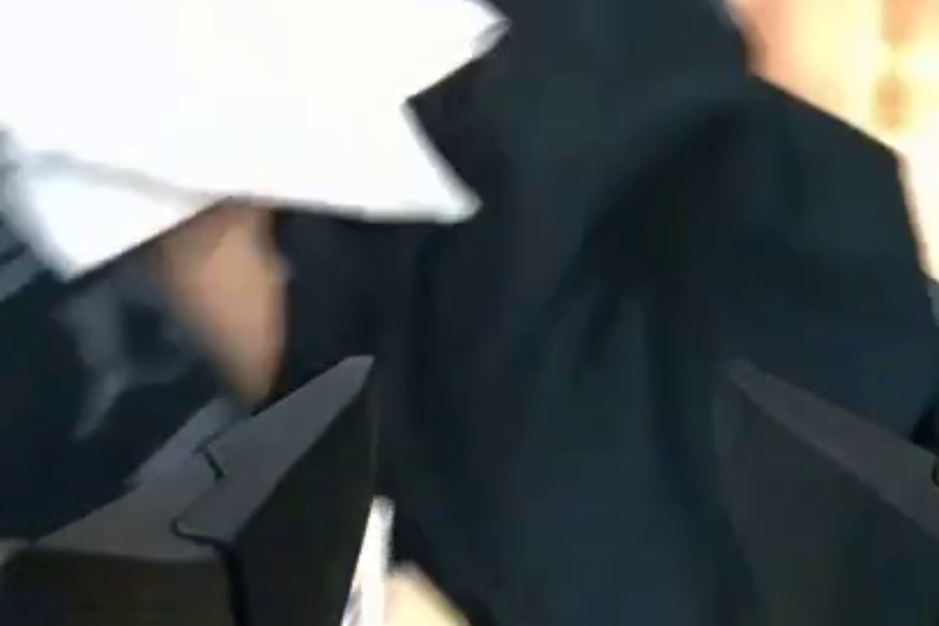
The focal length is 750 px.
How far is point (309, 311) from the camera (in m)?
0.206
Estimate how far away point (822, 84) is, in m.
0.245
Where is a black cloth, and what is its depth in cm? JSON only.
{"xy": [684, 242], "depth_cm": 23.0}
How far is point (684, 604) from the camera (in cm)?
21.8
